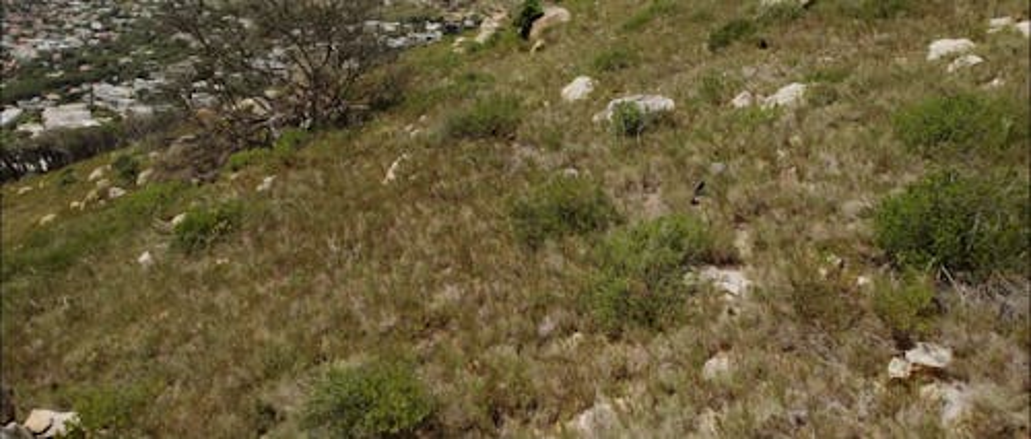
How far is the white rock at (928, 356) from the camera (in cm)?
407.0
